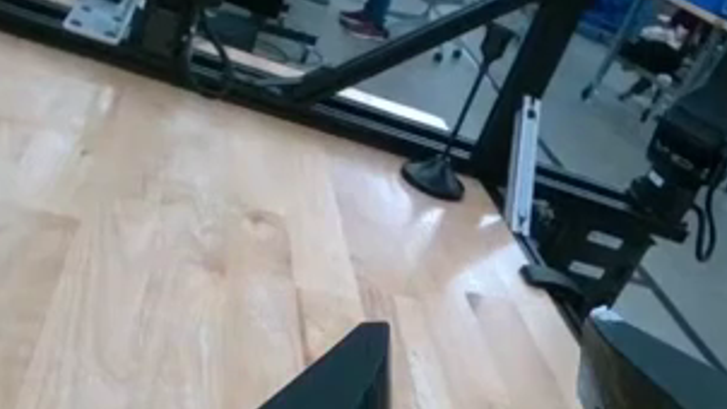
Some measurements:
Of the two, pixel x=321, y=333 and pixel x=525, y=239, the one nearest the camera is pixel x=321, y=333.
Relative to the camera, pixel x=511, y=157 sits at a depth of 32 inches.
Of pixel x=311, y=121 and pixel x=408, y=273, the camera is closer to pixel x=408, y=273.
The actual distance between pixel x=311, y=121 and pixel x=321, y=333 is close to 14 inches.
Between pixel x=651, y=222 and pixel x=215, y=83, the one closer to the camera is pixel x=215, y=83.
A straight line from pixel x=525, y=239 to pixel x=408, y=273 would be 8 inches long.
Going straight from pixel x=215, y=83 to pixel x=651, y=222 covers 21 inches.
